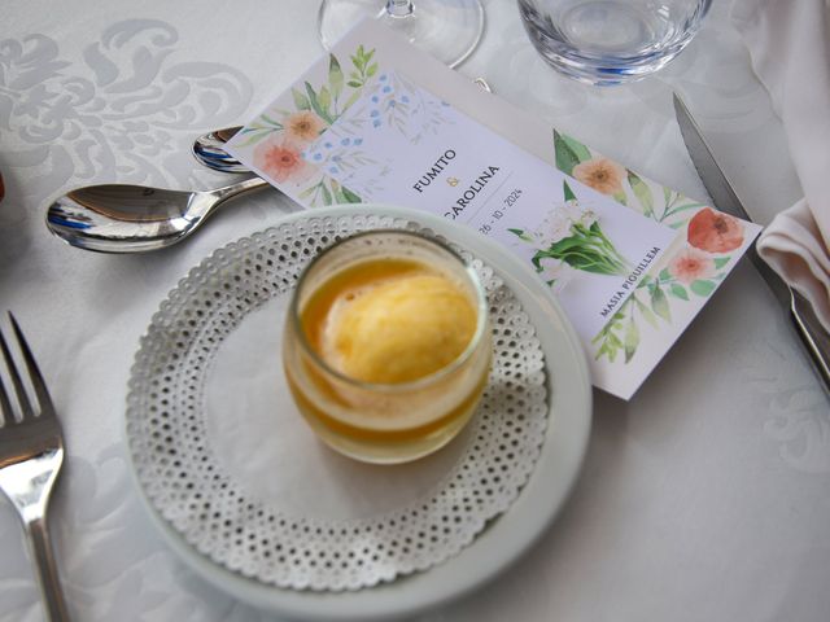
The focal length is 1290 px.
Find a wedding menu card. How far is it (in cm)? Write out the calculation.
Pixel: (499, 192)
Opposite edges: (293, 87), (706, 297)
Size in pixels = √((706 − 293)² + (297 − 87)²) = 463 px
Real size ≈ 19.2 cm
Depth = focal length × real size / size in pixels = 1290 × 19.2 / 463 = 53.5 cm
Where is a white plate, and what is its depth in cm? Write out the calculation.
Pixel: (503, 528)
Opposite edges: (324, 617), (566, 318)
Size in pixels = √((566 − 324)² + (617 − 318)²) = 385 px
Real size ≈ 13.0 cm
Depth = focal length × real size / size in pixels = 1290 × 13.0 / 385 = 43.6 cm
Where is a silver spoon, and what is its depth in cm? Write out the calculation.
Pixel: (152, 206)
Opposite edges: (55, 233), (486, 90)
Size in pixels = √((486 − 55)² + (233 − 90)²) = 454 px
Real size ≈ 18.4 cm
Depth = focal length × real size / size in pixels = 1290 × 18.4 / 454 = 52.3 cm
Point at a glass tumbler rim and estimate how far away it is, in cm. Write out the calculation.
Pixel: (418, 381)
Opposite edges: (291, 316), (488, 319)
Size in pixels = √((488 − 291)² + (319 − 316)²) = 197 px
Real size ≈ 6.4 cm
Depth = focal length × real size / size in pixels = 1290 × 6.4 / 197 = 41.9 cm
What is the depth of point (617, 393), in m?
0.48
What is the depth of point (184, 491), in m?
0.44
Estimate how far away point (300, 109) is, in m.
0.55
